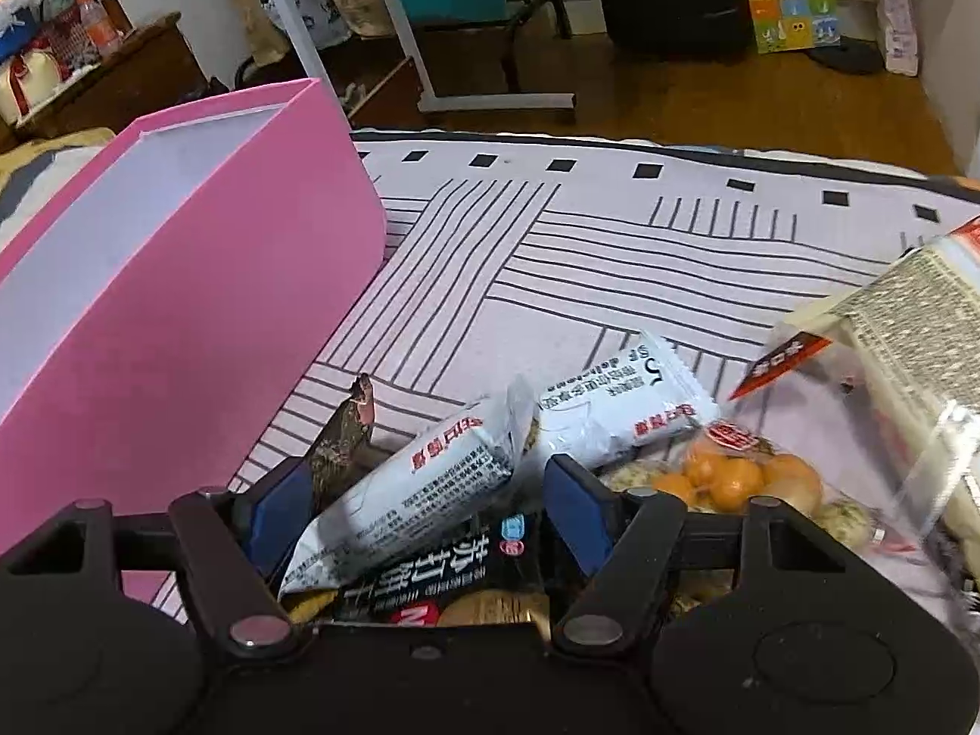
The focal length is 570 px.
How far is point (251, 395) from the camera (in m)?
0.26
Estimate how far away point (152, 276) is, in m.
0.20
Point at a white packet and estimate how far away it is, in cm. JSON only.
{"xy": [456, 465], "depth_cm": 14.8}
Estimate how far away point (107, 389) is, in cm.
19.1
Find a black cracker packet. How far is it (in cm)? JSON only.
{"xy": [481, 578], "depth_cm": 14.1}
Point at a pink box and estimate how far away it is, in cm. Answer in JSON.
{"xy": [129, 346], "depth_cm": 19.6}
